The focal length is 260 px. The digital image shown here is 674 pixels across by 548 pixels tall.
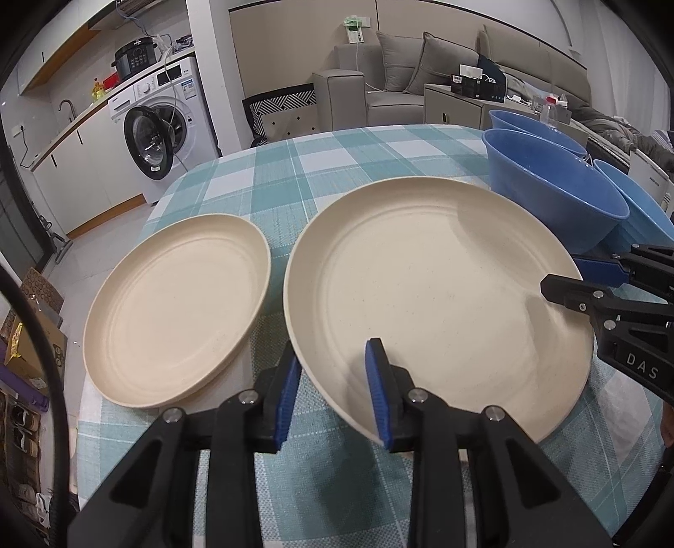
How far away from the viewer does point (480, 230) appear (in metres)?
0.18

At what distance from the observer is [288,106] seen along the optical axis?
1594mm

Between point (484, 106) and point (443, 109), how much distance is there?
26.0 centimetres

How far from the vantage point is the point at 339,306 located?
15.3cm

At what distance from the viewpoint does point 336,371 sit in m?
0.12

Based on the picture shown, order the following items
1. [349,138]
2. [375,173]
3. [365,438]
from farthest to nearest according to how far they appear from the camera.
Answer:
1. [349,138]
2. [375,173]
3. [365,438]

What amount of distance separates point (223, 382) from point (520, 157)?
1.174 ft

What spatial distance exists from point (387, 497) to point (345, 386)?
0.07 m

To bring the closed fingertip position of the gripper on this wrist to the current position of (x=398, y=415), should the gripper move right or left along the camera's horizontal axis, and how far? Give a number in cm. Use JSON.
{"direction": "right", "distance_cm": 2.0}

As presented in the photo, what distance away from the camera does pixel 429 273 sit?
0.548ft

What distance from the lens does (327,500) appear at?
9.7 centimetres

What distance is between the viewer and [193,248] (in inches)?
9.14

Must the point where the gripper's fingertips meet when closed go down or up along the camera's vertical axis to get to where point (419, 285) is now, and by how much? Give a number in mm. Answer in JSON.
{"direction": "up", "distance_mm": 31}

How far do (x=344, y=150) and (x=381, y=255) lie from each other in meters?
0.28

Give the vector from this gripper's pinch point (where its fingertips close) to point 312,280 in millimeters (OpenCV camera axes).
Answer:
(-13, -34, 24)

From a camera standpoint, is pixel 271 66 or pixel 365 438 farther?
pixel 271 66

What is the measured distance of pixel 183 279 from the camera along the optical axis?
209 millimetres

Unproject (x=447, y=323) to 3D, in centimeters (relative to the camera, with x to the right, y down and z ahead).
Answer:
(6.9, 2.6, 14.5)

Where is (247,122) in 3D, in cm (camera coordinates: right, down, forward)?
(-63.0, -114.1, 153.7)

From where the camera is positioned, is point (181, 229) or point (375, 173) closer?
point (181, 229)

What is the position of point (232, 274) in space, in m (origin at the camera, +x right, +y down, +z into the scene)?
(-0.087, -0.005, 0.207)

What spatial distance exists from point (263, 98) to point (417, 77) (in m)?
1.09

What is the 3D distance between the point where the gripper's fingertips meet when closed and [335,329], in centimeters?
1.5

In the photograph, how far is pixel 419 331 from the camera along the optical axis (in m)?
0.14

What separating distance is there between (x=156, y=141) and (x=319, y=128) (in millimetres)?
1192

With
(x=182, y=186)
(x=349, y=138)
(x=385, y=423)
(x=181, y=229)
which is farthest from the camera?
(x=349, y=138)

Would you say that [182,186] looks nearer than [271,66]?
Yes
